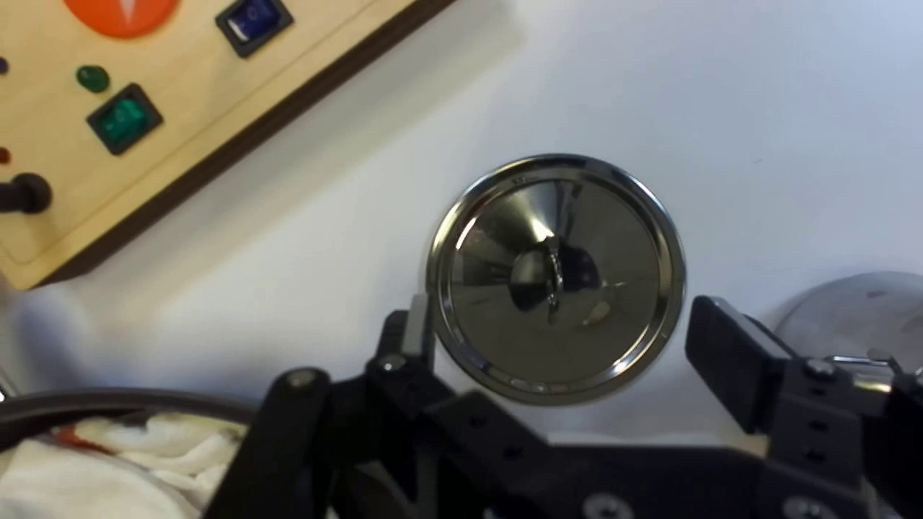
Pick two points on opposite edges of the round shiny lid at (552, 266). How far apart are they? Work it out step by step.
Actual size ≈ 9.5 cm
Edge pixels: (529, 157), (582, 401)
Apparent size = √((582 - 529)² + (401 - 157)²) = 250 px
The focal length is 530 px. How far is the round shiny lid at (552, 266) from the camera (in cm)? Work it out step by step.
Depth = focal length × actual size / apparent size = 530 × 9.5 / 250 = 20.1 cm
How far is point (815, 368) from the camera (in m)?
0.12
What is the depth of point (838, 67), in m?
0.19
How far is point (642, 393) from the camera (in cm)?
21.5
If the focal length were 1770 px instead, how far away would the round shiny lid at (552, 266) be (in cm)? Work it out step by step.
Depth = focal length × actual size / apparent size = 1770 × 9.5 / 250 = 67.3 cm
